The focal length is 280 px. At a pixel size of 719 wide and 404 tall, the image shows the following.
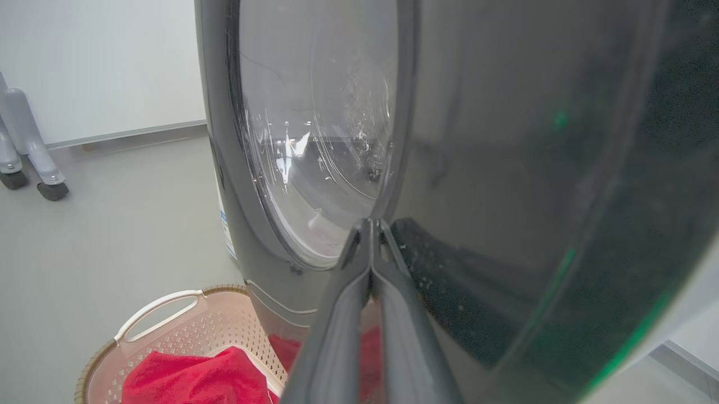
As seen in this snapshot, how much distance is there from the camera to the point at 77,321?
1.500ft

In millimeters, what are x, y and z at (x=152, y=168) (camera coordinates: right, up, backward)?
(-642, 104, -856)

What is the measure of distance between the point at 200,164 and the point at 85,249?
423 millimetres

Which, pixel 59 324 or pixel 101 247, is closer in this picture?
pixel 59 324

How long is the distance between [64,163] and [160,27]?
0.50 m

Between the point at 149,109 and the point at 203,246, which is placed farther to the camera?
the point at 149,109

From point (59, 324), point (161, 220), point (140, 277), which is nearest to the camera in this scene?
point (59, 324)

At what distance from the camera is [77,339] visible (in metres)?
0.43

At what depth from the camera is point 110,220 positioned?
654mm

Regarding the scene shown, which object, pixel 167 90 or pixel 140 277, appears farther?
pixel 167 90

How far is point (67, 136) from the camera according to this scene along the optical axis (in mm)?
767

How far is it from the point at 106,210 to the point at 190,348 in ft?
1.65

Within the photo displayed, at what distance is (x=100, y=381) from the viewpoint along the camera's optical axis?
0.31 meters

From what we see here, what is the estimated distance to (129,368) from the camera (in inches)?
13.64

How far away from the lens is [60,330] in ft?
1.44

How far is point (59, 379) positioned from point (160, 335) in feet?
0.65

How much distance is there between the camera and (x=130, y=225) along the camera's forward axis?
0.66 meters

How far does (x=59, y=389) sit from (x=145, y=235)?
13.32 inches

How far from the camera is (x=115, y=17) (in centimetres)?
70.8

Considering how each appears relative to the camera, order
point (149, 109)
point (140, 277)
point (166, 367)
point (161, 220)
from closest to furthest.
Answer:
point (166, 367) → point (140, 277) → point (161, 220) → point (149, 109)

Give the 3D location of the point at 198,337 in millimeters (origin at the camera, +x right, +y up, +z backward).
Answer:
(-245, -212, -422)

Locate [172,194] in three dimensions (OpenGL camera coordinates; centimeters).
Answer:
(-52.3, 1.7, -77.8)

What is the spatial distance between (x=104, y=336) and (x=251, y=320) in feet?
0.89
